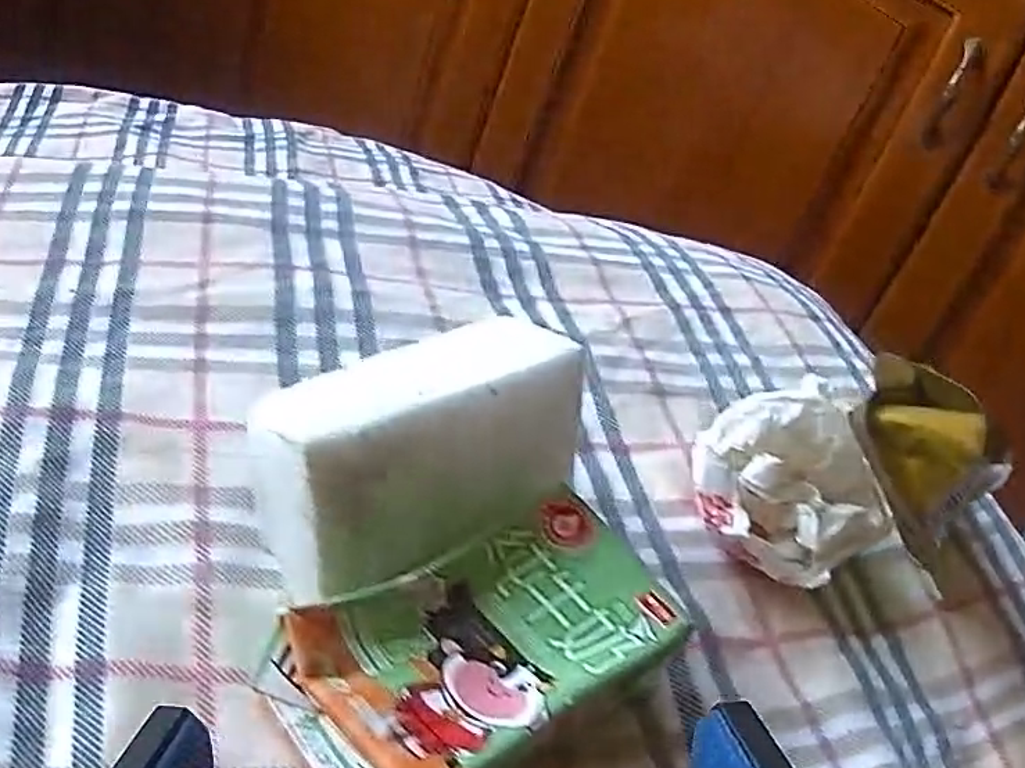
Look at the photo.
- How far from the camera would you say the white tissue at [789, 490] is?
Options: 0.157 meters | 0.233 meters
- 0.233 meters
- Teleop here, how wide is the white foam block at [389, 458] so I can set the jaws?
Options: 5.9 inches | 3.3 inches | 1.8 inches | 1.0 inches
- 1.8 inches
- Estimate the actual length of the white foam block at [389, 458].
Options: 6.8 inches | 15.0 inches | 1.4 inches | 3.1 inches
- 3.1 inches
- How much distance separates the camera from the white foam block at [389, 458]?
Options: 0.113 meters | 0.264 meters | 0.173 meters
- 0.173 meters
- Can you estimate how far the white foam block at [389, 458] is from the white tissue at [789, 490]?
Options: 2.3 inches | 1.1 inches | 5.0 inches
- 5.0 inches
